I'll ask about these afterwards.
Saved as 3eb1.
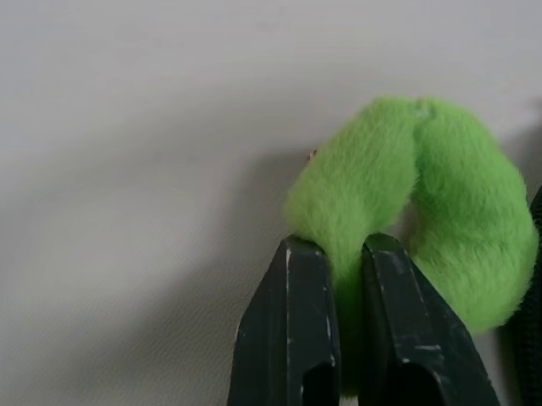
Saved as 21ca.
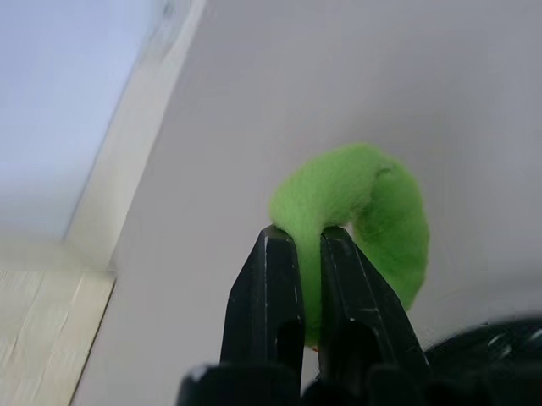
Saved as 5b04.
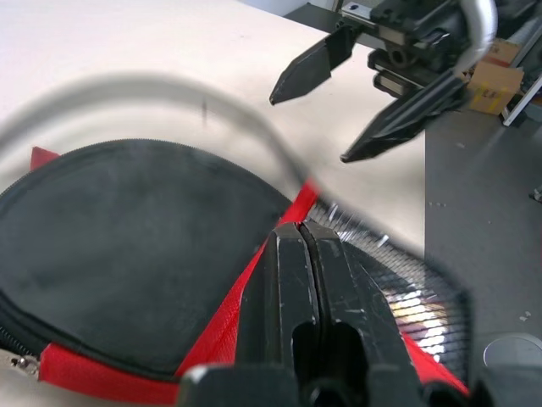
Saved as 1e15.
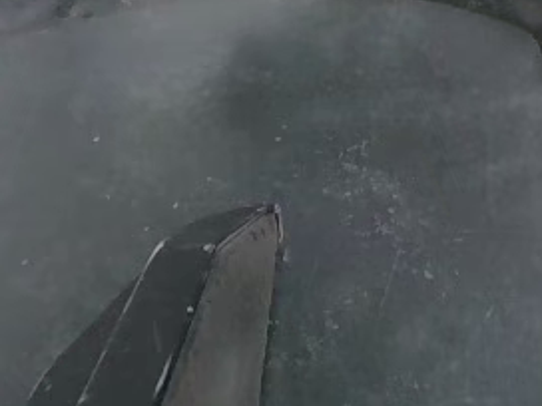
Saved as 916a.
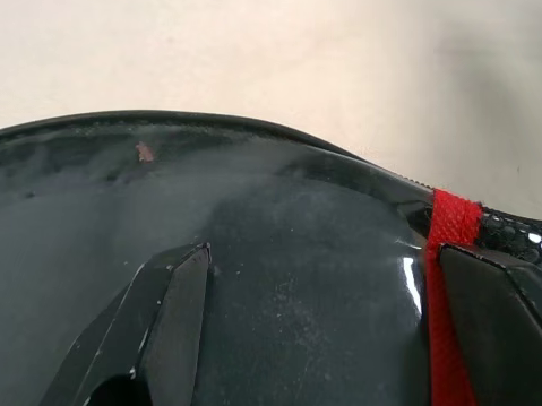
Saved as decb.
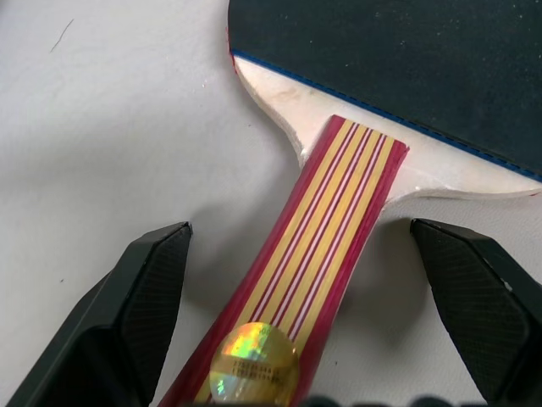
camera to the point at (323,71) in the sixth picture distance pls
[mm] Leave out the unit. 117
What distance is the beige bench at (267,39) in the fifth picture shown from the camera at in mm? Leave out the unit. 204
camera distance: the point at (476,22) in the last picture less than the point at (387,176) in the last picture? No
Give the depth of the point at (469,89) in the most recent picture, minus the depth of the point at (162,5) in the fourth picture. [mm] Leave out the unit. -25
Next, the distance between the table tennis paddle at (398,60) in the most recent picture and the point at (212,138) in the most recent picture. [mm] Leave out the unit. 73
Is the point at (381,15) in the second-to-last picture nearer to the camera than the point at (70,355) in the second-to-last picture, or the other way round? point at (70,355) in the second-to-last picture
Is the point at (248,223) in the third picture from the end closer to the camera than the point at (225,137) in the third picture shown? Yes
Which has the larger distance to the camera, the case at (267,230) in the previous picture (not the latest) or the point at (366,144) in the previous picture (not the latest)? point at (366,144) in the previous picture (not the latest)
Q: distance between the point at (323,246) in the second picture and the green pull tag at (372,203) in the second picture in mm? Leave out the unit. 29
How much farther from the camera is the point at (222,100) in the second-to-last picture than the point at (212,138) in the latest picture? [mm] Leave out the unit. 53
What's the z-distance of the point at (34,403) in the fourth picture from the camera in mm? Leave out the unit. 69
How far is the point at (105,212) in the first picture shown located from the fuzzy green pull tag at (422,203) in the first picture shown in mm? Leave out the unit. 75
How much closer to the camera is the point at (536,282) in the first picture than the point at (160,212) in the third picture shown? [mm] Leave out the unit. 83
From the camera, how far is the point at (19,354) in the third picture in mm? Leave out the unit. 131
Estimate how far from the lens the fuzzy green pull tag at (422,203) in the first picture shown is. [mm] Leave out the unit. 95
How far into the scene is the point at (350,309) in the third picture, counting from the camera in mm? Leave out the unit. 62
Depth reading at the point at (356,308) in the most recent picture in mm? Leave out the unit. 98
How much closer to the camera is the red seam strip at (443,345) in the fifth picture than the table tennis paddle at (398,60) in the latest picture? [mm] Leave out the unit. 23
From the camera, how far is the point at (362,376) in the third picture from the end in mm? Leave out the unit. 101
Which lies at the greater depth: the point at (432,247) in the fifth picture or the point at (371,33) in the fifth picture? point at (371,33) in the fifth picture
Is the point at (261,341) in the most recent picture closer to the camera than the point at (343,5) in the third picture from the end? Yes
